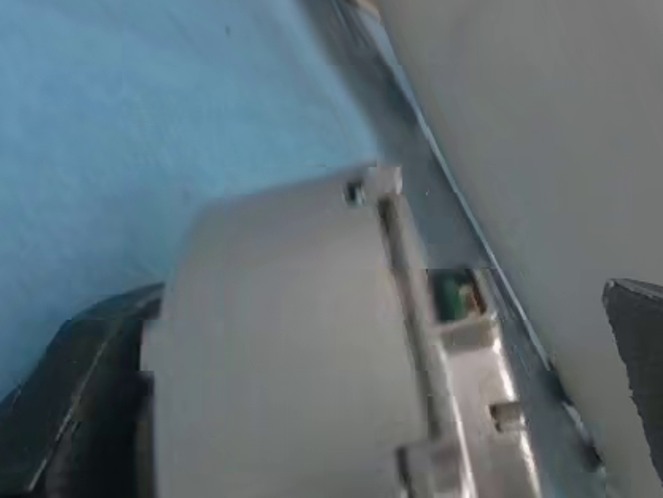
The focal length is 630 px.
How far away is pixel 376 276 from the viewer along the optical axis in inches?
2.88

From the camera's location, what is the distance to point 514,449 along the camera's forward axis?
0.222 ft

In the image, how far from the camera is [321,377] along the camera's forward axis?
6.7 centimetres

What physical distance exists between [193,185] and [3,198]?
6.1cm

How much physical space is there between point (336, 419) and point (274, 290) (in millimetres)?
17

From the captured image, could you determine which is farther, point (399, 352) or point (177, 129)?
point (177, 129)

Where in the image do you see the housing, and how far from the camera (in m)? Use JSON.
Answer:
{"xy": [280, 403], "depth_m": 0.067}

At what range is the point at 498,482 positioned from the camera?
67mm

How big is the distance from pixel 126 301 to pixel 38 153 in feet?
0.15

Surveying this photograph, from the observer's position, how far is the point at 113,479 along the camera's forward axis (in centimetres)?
7.1

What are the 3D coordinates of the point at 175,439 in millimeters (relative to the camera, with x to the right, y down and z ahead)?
(-16, 20, 66)

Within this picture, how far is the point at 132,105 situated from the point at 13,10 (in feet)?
0.11

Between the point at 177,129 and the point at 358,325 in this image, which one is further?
the point at 177,129

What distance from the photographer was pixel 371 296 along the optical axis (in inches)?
2.83

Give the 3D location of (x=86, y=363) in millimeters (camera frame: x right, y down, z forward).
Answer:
(-28, 13, 71)

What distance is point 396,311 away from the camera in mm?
71

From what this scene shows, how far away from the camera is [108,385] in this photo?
0.07 meters
